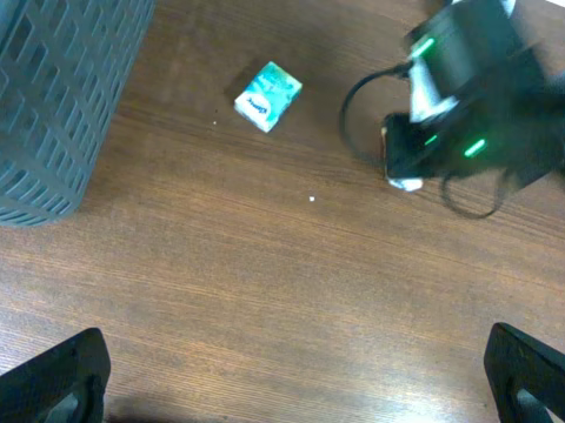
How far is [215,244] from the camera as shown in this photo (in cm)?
44.2

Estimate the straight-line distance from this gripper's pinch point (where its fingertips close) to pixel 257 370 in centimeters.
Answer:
35.3

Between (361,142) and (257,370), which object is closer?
(257,370)

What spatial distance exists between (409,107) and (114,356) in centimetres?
47.5

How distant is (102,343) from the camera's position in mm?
97

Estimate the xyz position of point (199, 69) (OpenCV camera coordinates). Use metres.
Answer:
(-0.105, -0.180, 0.489)

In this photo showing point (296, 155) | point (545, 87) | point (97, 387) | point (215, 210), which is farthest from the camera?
point (296, 155)

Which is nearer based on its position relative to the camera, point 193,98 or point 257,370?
point 257,370

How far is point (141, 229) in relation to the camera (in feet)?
1.419

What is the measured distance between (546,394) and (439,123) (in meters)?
0.261

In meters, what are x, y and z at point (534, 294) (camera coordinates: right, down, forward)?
(0.337, 0.111, 0.491)

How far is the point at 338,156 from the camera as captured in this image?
0.491m

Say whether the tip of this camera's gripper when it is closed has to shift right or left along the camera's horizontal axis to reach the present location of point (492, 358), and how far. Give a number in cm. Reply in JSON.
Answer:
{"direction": "right", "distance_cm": 4.8}

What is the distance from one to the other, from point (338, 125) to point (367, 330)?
263mm

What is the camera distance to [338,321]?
443 millimetres

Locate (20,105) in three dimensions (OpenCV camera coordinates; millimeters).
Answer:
(-171, -70, 255)

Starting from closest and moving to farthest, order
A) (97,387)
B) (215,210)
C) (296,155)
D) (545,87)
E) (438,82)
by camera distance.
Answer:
(97,387) < (545,87) < (438,82) < (215,210) < (296,155)

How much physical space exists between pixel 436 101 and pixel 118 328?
374 mm

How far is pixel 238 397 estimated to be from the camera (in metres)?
0.408

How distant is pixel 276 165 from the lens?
47.5 centimetres

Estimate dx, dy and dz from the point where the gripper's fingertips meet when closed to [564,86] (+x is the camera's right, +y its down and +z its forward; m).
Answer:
(0.167, -0.110, 0.126)

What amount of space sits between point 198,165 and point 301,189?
0.419 ft

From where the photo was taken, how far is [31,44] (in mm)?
244

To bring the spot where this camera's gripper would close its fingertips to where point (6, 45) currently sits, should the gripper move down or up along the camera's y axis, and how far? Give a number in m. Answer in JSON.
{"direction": "up", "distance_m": 0.127}

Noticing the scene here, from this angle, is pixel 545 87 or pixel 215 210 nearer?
pixel 545 87

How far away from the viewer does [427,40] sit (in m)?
0.268

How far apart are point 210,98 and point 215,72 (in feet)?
0.124
